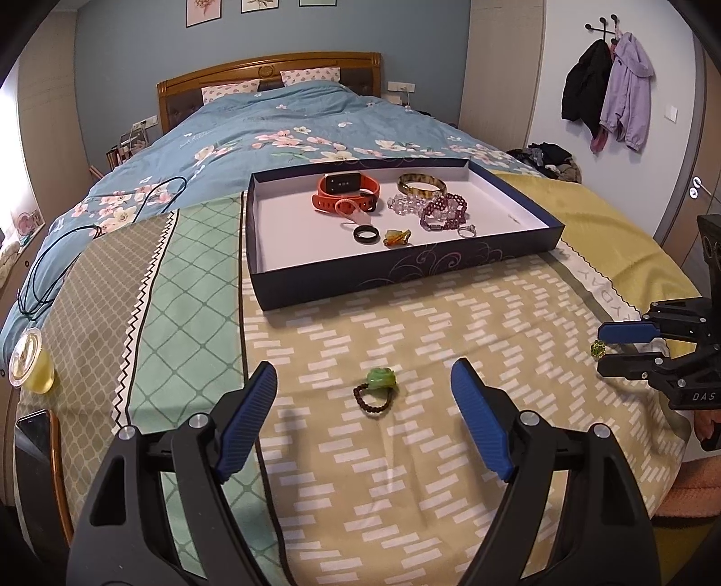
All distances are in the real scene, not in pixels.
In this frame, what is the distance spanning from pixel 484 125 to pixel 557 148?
886mm

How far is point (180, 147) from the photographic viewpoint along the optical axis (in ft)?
2.571

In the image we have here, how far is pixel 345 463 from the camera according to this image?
11.1 cm

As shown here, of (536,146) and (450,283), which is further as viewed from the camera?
(536,146)

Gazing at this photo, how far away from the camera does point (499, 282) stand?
0.208 metres

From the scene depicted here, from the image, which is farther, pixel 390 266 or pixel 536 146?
pixel 536 146

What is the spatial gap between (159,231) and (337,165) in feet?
0.735

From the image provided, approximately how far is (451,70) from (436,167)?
2.516 m

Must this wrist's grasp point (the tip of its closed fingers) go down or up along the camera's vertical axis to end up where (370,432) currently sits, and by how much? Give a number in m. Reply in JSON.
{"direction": "down", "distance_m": 0.035}

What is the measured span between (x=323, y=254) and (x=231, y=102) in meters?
1.859

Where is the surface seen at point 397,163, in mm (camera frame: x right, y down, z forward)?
(43, -162, 327)

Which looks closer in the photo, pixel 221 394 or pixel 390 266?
pixel 221 394

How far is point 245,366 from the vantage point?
14.5cm

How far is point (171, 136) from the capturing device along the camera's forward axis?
1.044 m

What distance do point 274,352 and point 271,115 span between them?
126.9cm

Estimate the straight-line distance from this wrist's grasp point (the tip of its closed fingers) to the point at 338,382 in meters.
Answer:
0.023

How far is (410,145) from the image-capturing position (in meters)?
0.841

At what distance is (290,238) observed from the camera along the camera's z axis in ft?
0.773

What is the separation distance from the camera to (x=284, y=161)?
1.686ft

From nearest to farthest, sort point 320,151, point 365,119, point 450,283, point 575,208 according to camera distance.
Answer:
1. point 450,283
2. point 575,208
3. point 320,151
4. point 365,119

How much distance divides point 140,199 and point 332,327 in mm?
787

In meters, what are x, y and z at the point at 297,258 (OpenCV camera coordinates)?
(-0.053, -0.026, 0.217)

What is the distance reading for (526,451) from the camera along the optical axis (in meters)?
0.057

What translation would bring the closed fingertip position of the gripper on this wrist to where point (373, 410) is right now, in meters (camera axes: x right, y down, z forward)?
(0.005, 0.025, -0.001)

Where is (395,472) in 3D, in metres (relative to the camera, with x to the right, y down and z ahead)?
(0.015, 0.084, 0.108)

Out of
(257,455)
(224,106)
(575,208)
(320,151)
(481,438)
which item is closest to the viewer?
(481,438)

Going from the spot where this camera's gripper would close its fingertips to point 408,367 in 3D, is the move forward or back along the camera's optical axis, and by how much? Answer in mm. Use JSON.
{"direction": "forward", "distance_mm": 21}
